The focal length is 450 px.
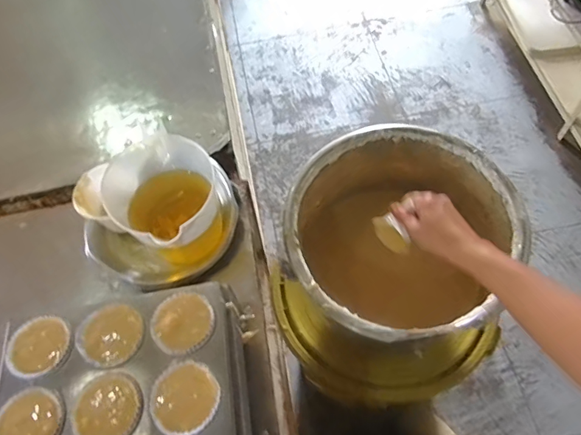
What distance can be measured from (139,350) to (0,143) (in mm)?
551

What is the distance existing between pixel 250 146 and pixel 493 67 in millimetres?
1112

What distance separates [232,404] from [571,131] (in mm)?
1699

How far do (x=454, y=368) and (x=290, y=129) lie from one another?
49.27 inches

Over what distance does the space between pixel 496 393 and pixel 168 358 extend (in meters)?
1.158

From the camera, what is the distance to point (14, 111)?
87.0 centimetres

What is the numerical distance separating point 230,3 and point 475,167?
1.971m

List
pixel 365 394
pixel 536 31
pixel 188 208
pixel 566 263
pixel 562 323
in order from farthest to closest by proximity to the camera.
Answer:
pixel 536 31 → pixel 566 263 → pixel 365 394 → pixel 188 208 → pixel 562 323

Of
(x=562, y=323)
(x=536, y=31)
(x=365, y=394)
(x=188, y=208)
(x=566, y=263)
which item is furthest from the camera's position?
(x=536, y=31)

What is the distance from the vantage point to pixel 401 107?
1.866m

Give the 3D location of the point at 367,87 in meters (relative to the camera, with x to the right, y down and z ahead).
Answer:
(0.330, -0.562, 1.935)

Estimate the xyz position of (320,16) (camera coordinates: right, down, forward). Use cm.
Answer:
(15.2, -100.7, 224.6)

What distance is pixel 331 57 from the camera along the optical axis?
2.064 meters

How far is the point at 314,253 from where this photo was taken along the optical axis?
857 mm

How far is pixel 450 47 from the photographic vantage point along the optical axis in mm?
2016

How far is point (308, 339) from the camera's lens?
2.813 feet

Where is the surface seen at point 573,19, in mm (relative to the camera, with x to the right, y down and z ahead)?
(970, -679, 1543)

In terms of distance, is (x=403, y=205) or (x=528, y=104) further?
(x=528, y=104)

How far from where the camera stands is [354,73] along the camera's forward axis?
6.497ft

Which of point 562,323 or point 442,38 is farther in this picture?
point 442,38

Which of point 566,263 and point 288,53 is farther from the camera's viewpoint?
point 288,53

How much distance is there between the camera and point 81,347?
0.476 m

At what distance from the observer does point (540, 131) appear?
1740mm
